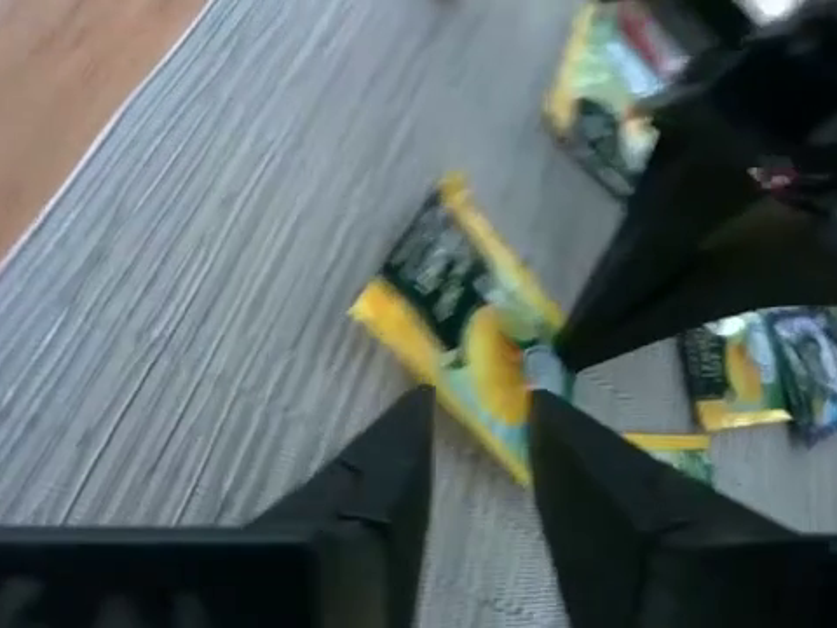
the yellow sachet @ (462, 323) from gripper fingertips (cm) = 4
